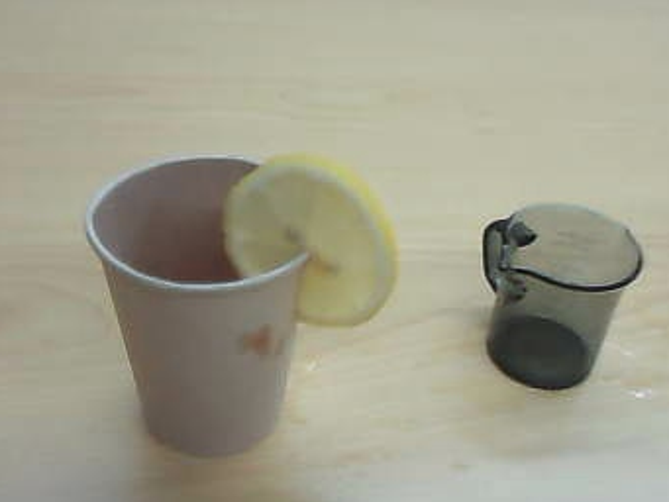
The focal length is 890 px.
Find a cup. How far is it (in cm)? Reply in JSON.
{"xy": [206, 332], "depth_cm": 28.2}
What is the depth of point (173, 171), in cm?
31.6
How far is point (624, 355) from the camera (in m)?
0.41
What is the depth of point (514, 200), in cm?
49.5
